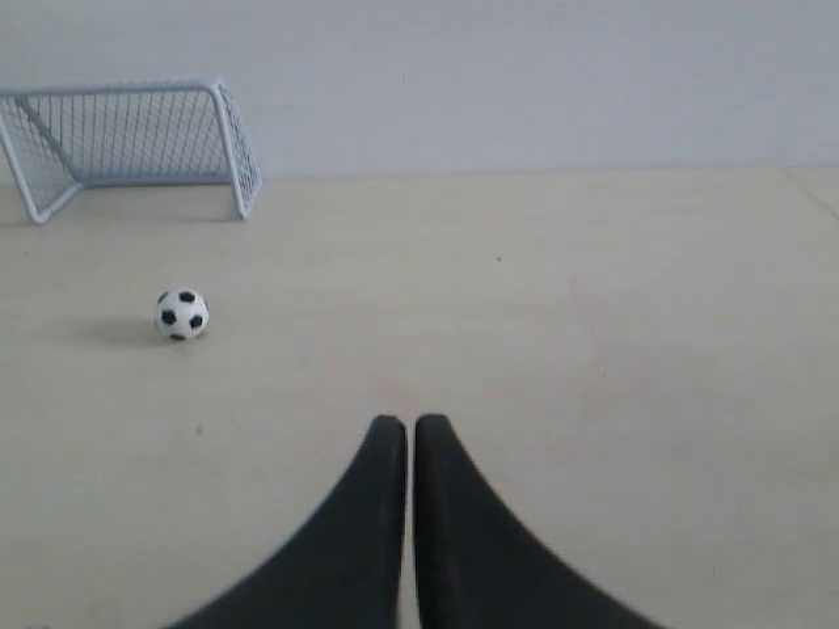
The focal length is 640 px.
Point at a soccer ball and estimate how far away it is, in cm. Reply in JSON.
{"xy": [181, 312], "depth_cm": 43.7}
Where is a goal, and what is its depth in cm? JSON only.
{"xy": [130, 138], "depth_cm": 64.8}
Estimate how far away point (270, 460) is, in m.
0.36
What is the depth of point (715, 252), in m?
0.53
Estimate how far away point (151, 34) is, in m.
0.60
